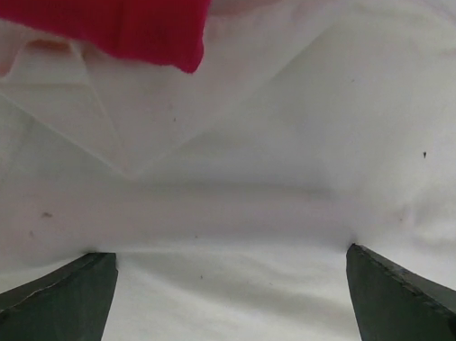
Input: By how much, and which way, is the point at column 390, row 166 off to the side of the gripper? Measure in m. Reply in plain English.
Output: From here, 0.059 m to the right.
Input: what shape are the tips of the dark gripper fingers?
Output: tapered and wedge-like
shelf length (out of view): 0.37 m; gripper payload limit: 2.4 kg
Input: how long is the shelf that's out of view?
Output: the shelf is listed as 0.37 m long.
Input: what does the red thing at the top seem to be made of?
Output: fabric, by the look of it
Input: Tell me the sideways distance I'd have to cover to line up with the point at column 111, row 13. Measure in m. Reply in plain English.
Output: 0.024 m to the left, approximately.
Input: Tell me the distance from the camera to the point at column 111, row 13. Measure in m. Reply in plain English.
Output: That's 0.080 m.
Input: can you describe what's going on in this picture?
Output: a wrinkled whitish sheet-like surface with a few small dark specks fills most of the view. a bit of red material pokes in at the top left, lying on a pale folded layer. two dark gripper fingers show at the bottom left and bottom right corners.
